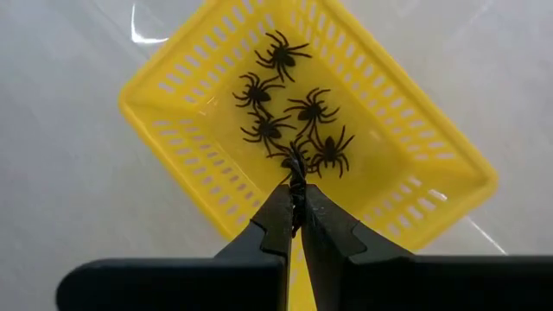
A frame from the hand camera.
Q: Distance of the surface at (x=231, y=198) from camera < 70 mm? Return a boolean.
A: False
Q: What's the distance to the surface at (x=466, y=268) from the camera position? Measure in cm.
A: 3.5 cm.
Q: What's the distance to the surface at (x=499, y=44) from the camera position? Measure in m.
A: 0.167 m.
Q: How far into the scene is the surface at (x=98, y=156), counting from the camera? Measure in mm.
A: 208 mm.
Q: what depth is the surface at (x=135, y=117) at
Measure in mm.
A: 141 mm.
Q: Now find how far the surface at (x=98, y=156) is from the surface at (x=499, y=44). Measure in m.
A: 0.279 m.
